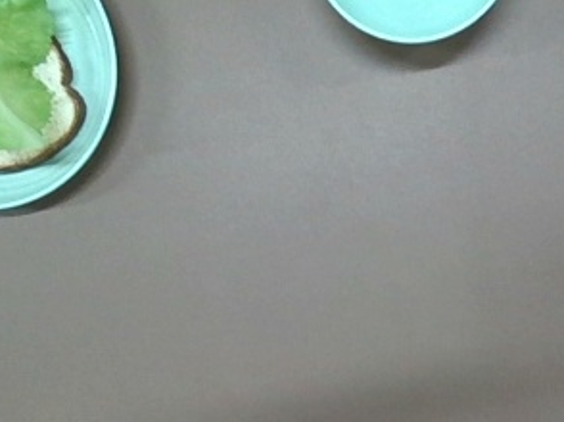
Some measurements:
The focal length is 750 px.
Q: What's the camera depth reading for point column 313, row 284 (centimetres)? Answer in a sentence.
A: The range from the camera to point column 313, row 284 is 55.2 cm.
Q: So how far is point column 110, row 355 from point column 27, row 23 (centimetres)? Answer in a sentence.
A: The vector from point column 110, row 355 to point column 27, row 23 has a length of 23.8 cm.
Q: How far away from the viewer does point column 551, row 338 sit (centimetres)? Answer in a sentence.
A: The distance from the camera to point column 551, row 338 is 52.2 cm.
Q: Compute the depth of point column 334, row 227 in camera coordinates. Answer in centimetres. Answer in a sentence.
A: In this image, the depth of point column 334, row 227 is roughly 54.9 cm.
Q: Give me the range from the camera to point column 27, row 23. Answer in centimetres. Answer in a sentence.
A: Point column 27, row 23 has a depth from the camera of 56.2 cm.
Q: What depth would a depth sensor at the camera report for point column 409, row 167 (centimetres)? Answer in a sentence.
A: By my estimate, point column 409, row 167 is 54.0 cm from the camera.
Q: What depth would a depth sensor at the camera report for point column 110, row 355 (centimetres)? Answer in a sentence.
A: Seen from the camera, point column 110, row 355 lies at a depth of 57.7 cm.
Q: In this picture, how far from the camera is point column 66, row 338 (centimetres)? Answer in a sentence.
A: The depth of point column 66, row 338 is 58.2 cm.
